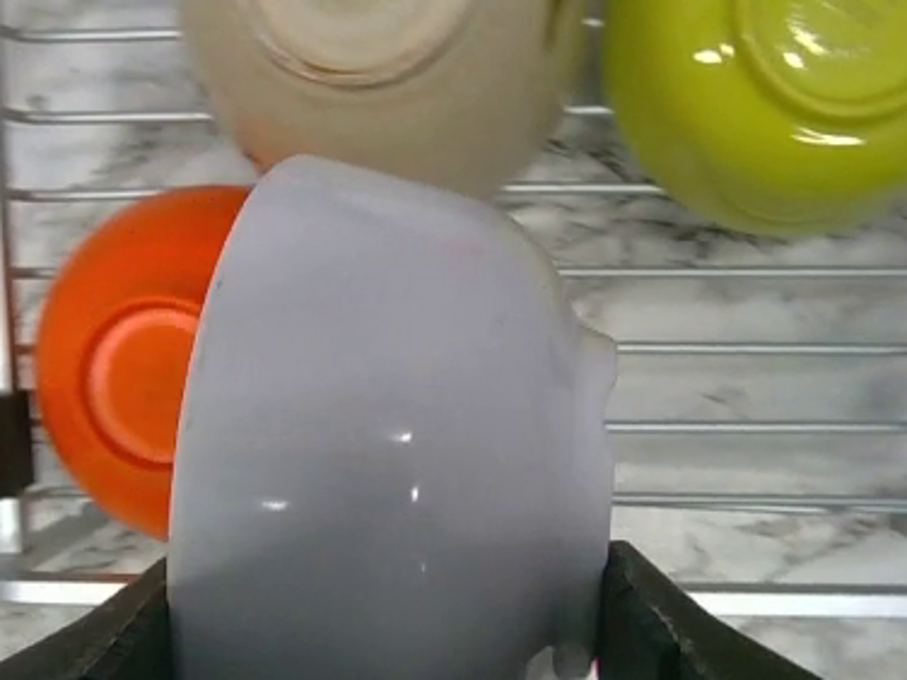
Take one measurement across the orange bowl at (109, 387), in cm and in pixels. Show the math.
Actual span ≈ 8.6 cm
Opposite edges: (87, 494), (158, 196)
Span in the image = sqrt((158 - 87)^2 + (494 - 196)^2) = 306 px
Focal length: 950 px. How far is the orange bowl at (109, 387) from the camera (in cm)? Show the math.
Depth = focal length * actual span / span in the image = 950 * 8.6 / 306 = 26.7 cm
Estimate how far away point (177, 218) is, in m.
0.26
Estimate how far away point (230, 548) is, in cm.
11.1
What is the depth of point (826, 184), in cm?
24.0
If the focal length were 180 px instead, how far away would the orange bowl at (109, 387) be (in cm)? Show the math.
Depth = focal length * actual span / span in the image = 180 * 8.6 / 306 = 5.1 cm
